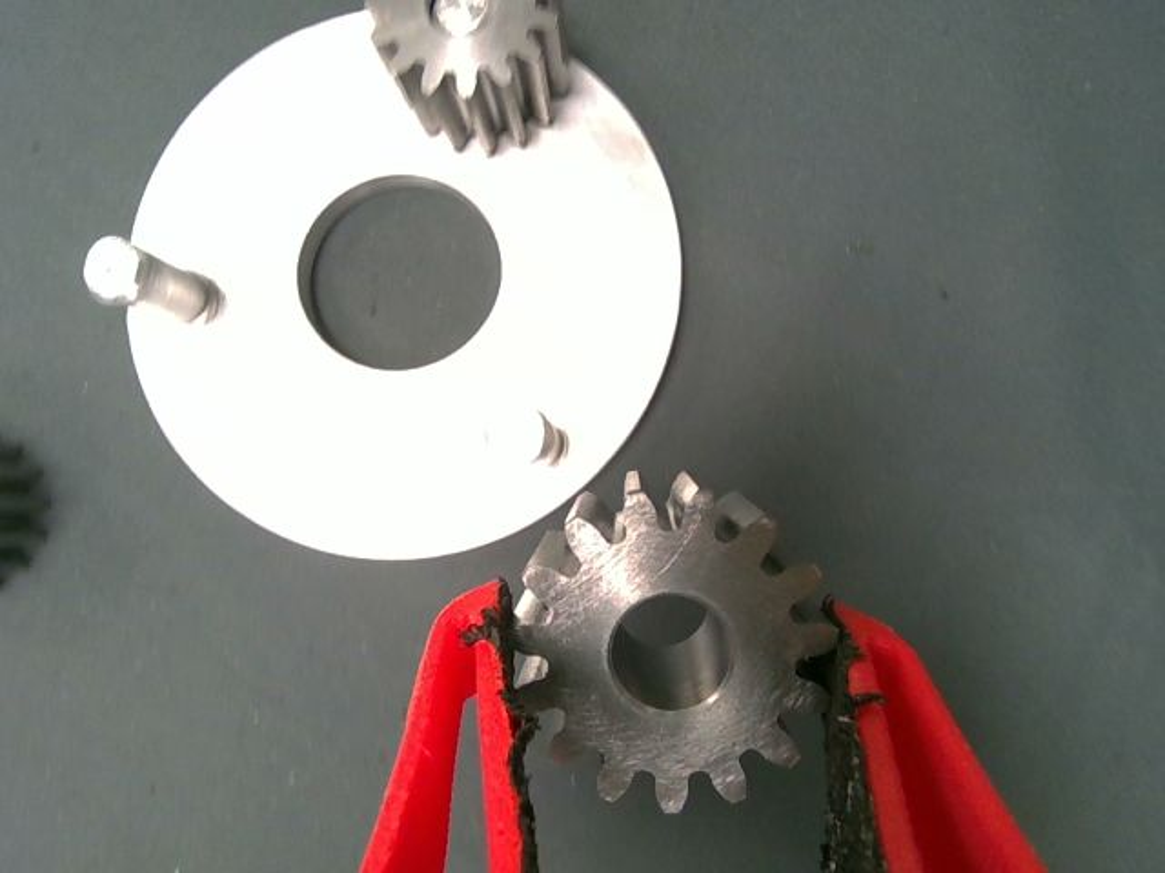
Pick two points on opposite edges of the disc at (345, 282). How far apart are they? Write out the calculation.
Actual size ~ 13.3 cm
Endpoints: (132, 231), (668, 361)
Apparent size = sqrt((668 - 132)**2 + (361 - 231)**2) = 552 px
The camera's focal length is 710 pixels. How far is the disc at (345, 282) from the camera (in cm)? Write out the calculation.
Distance from the camera = focal length * actual size / apparent size = 710 * 13.3 / 552 = 17.1 cm
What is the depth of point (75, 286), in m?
0.177
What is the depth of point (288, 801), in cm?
16.6
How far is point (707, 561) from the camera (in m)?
0.084
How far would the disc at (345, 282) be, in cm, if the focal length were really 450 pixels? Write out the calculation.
Distance from the camera = focal length * actual size / apparent size = 450 * 13.3 / 552 = 10.8 cm
